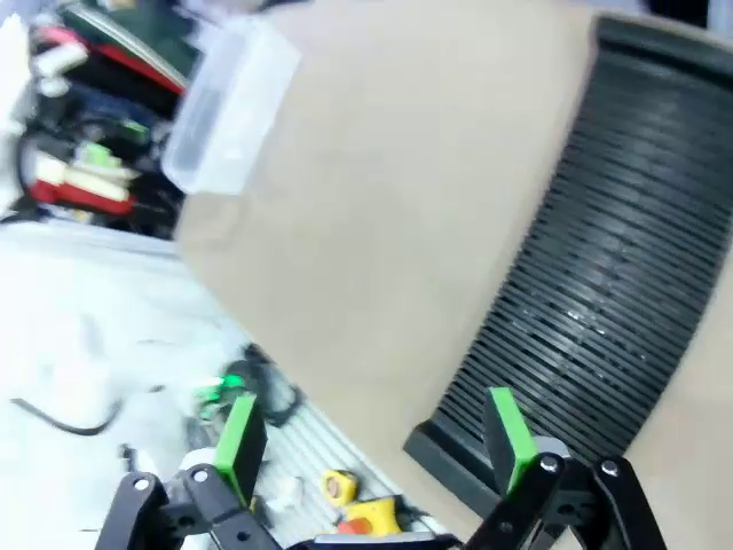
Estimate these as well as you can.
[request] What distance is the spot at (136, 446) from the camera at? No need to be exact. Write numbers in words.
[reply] One hundred fourteen centimetres
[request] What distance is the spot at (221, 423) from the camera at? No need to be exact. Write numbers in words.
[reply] Eighty-six centimetres
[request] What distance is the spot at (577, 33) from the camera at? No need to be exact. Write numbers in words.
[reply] Thirty-five centimetres
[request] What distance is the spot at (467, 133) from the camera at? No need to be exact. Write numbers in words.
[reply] Forty-four centimetres
